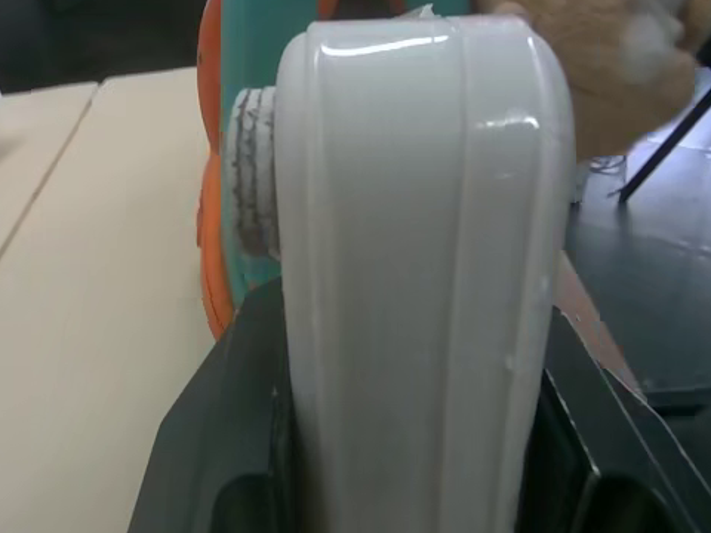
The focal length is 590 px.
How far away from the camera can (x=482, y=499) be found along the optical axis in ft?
0.208

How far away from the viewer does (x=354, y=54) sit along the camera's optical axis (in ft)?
0.197

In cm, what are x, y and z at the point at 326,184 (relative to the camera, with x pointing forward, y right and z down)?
(5.7, -0.3, -0.8)

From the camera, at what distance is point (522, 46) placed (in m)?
0.062

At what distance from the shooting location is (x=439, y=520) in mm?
64

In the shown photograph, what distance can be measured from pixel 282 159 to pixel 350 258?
1.2 cm

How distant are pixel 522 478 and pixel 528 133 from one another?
0.036 m

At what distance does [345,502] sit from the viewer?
0.210 ft

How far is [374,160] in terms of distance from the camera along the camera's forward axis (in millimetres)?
57

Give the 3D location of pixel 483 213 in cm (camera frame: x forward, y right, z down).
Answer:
(5.8, 1.2, -0.5)

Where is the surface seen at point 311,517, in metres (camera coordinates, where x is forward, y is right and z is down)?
(0.066, -0.005, 0.028)

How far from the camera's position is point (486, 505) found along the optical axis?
0.064 m

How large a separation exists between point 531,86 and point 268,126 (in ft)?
0.091

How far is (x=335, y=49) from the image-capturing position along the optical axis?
0.060m

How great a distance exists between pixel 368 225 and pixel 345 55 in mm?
18

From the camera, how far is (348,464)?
2.46 inches

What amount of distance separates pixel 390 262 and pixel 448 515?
0.029m

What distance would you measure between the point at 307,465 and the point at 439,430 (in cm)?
1.5
